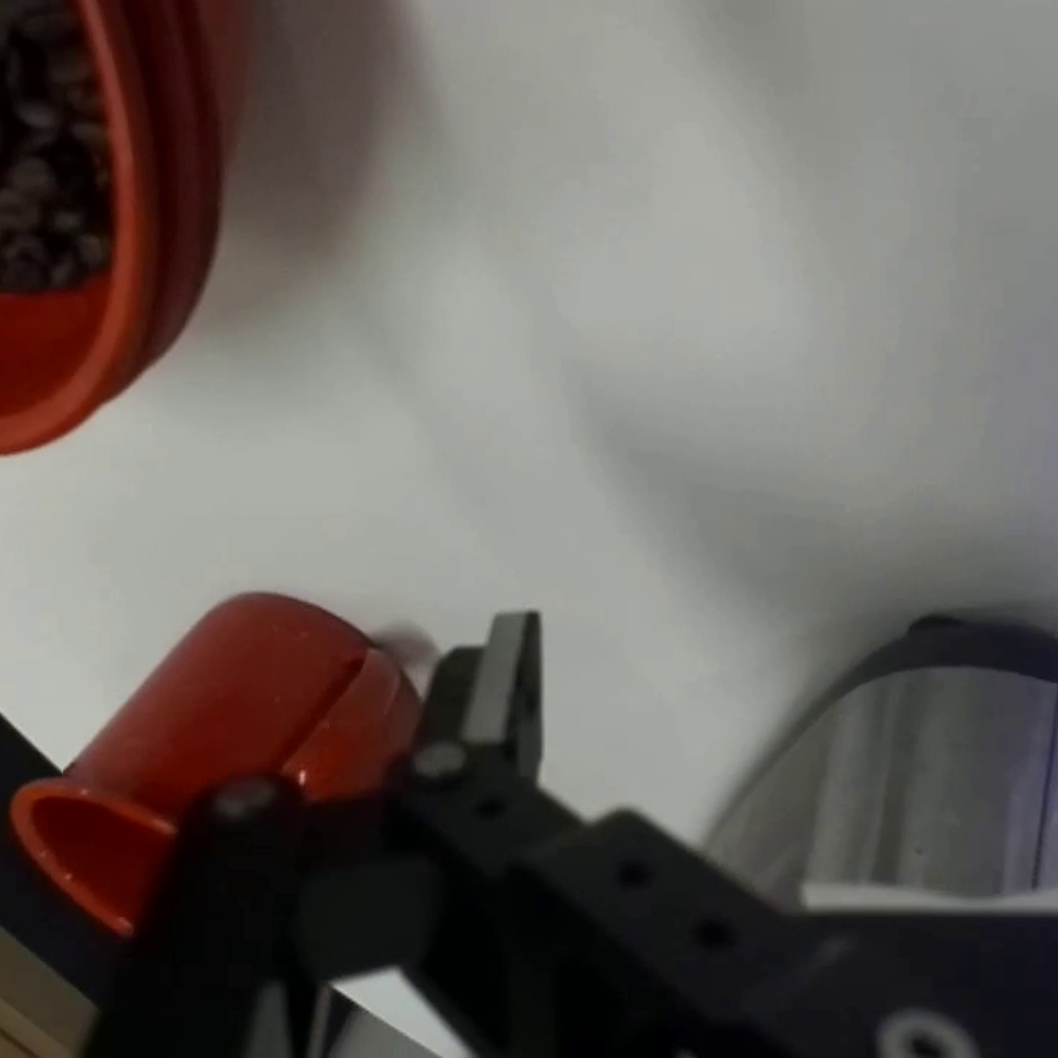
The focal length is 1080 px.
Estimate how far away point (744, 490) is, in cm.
23.7
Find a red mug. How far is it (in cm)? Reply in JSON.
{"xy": [278, 695], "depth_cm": 29.8}
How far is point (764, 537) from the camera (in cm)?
24.3
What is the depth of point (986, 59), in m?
0.167
